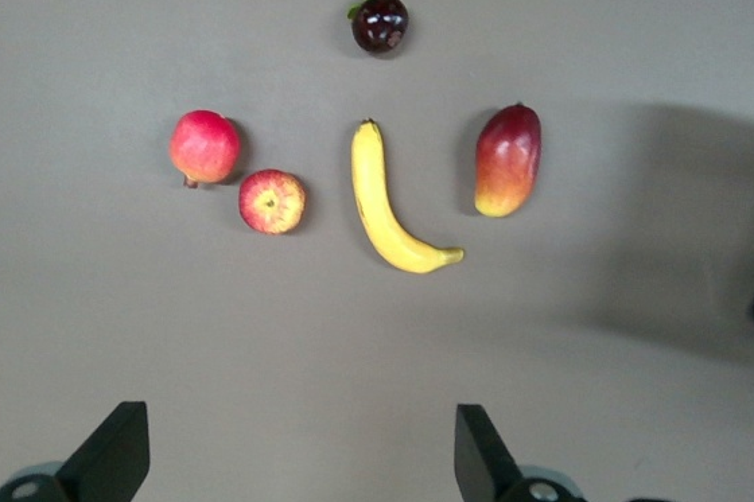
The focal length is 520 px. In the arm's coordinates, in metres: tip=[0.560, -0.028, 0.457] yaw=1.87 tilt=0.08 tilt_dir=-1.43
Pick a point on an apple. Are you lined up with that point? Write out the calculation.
Apple: at (271, 194)
Spot straight below the gripper: (358, 257)
Offset right in the image ≈ -0.088 m
Offset up in the image ≈ 0.076 m
Image right, in the arm's axes = (cos(yaw), sin(yaw)) = (cos(1.87), sin(1.87)) = (-0.295, 0.956)
Image up, in the arm's axes = (-sin(yaw), cos(yaw)) = (-0.956, -0.295)
Move = offset right * image right + offset up * image up = -0.088 * (-0.295, 0.956) + 0.076 * (-0.956, -0.295) = (-0.047, -0.107) m
Target = tip + move = (0.560, -0.028) + (-0.047, -0.107) = (0.513, -0.135) m
Length of the move = sqrt((-0.047)^2 + (-0.107)^2) = 0.117 m
Lined up (within 0.02 m)? 0.117 >= 0.02, so no
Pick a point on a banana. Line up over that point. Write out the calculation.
Banana: at (405, 252)
Spot straight below the gripper: (358, 257)
Offset right in the image ≈ 0.055 m
Offset up in the image ≈ 0.009 m
Image right, in the arm's axes = (cos(yaw), sin(yaw)) = (cos(1.87), sin(1.87)) = (-0.295, 0.956)
Image up, in the arm's axes = (-sin(yaw), cos(yaw)) = (-0.956, -0.295)
Move = offset right * image right + offset up * image up = 0.055 * (-0.295, 0.956) + 0.009 * (-0.956, -0.295) = (-0.025, 0.050) m
Target = tip + move = (0.560, -0.028) + (-0.025, 0.050) = (0.535, 0.022) m
Length of the move = sqrt((-0.025)^2 + 0.050^2) = 0.056 m
Lined up before moving (within 0.02 m)? 0.056 >= 0.02, so no
